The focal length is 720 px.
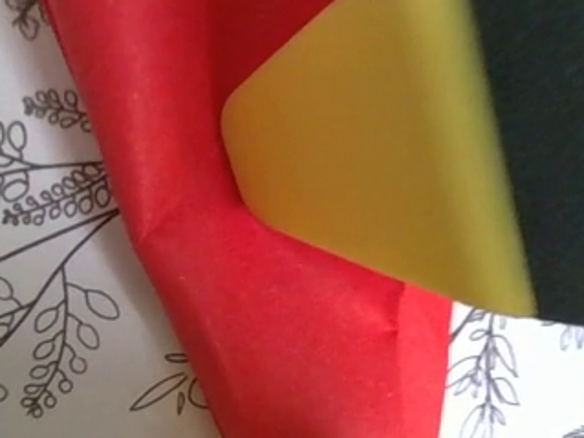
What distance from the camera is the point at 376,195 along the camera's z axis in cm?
6.9

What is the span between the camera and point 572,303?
0.06 meters

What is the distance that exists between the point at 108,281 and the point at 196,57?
2.9cm

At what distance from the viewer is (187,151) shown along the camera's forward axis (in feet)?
0.28

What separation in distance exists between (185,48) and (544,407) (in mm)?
86

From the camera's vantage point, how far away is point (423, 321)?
0.336ft

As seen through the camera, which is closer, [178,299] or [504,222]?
[504,222]

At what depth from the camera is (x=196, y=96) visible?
85mm

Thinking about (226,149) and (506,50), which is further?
(226,149)

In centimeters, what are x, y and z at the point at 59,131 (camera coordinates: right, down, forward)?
(-2.7, -1.0, 8.5)

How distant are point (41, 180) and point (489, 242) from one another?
0.171 ft

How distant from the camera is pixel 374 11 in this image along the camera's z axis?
61mm

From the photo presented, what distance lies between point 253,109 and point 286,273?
22 mm

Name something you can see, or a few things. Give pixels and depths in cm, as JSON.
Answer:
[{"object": "paper", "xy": [204, 83], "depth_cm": 8.5}]

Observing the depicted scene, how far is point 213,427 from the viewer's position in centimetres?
9.5

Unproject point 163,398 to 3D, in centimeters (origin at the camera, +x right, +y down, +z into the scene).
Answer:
(-1.6, 2.3, 9.2)

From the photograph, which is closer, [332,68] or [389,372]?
[332,68]

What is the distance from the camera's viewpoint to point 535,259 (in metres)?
0.06
